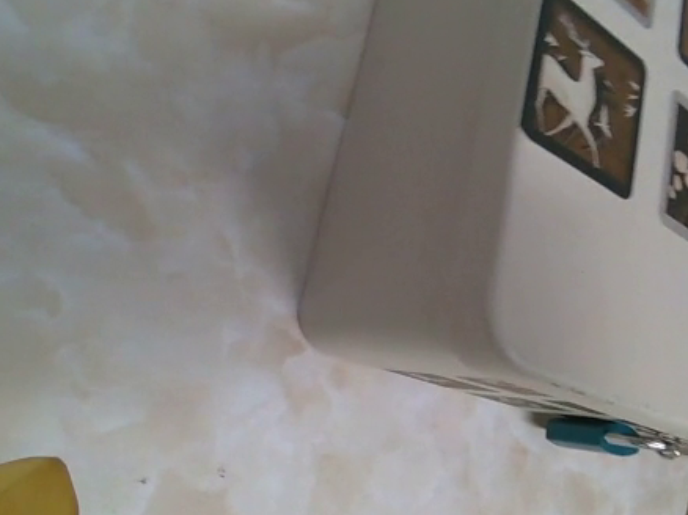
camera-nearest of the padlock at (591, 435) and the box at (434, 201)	The box.
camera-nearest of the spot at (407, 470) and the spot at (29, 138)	The spot at (29, 138).
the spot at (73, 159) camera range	16.1 cm.
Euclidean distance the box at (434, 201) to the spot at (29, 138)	10.1 cm.
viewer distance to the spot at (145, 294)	16.7 cm.
